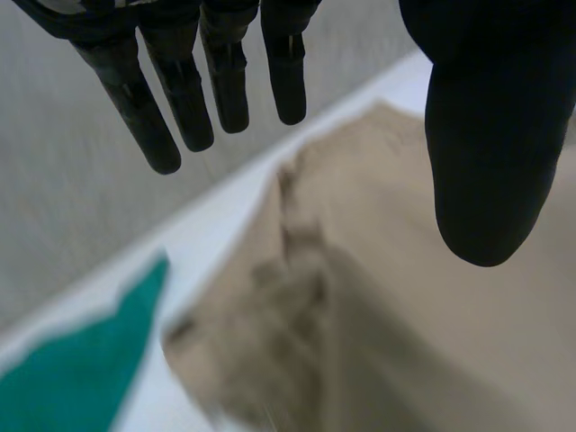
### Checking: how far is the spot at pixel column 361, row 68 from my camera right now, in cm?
86.6 centimeters

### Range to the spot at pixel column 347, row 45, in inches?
32.9 inches

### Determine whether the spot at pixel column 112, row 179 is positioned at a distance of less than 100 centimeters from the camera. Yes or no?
Yes

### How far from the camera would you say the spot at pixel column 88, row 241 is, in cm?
65.8 centimeters

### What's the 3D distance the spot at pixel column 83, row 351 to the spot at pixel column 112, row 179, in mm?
400 millimeters

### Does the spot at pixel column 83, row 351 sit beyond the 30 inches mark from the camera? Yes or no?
No

